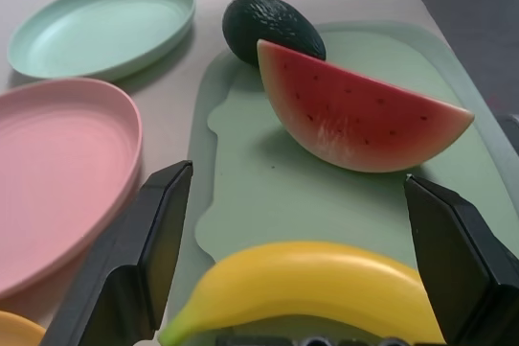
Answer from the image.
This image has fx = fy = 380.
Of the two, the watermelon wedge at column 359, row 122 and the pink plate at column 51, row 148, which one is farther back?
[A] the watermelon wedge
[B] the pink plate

[B] the pink plate

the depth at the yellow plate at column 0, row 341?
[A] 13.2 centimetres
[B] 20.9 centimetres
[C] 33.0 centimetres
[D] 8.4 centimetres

[B] 20.9 centimetres

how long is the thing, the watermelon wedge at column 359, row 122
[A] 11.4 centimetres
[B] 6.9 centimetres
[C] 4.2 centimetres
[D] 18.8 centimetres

[A] 11.4 centimetres

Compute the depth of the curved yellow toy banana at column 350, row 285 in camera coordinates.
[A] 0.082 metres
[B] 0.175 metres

[B] 0.175 metres

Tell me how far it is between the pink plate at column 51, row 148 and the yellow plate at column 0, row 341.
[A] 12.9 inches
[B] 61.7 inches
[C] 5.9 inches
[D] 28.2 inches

[C] 5.9 inches

